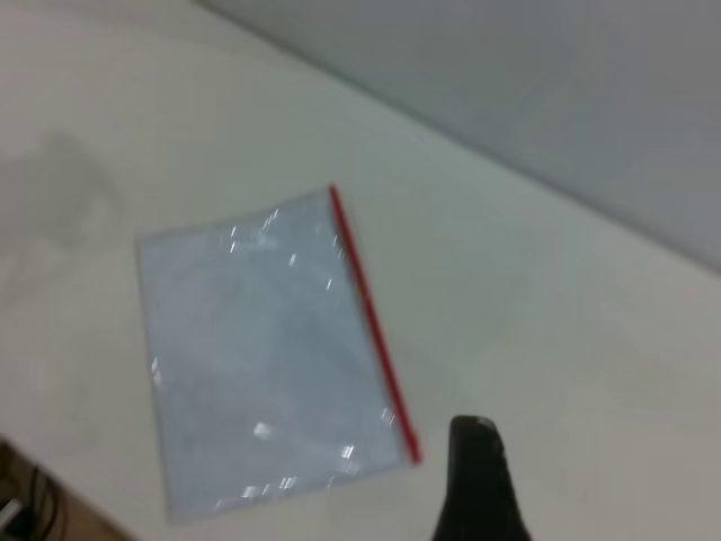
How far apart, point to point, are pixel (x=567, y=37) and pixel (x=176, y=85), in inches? Approximately 19.5 in.
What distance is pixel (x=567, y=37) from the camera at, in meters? Approximately 0.635 m.
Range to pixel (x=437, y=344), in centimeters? Approximately 71.5 cm.
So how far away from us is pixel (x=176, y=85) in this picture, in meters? Approximately 0.889 m.
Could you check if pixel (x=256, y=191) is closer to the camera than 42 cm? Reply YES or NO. NO.
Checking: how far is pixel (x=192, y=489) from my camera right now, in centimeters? Approximately 63.7 cm.
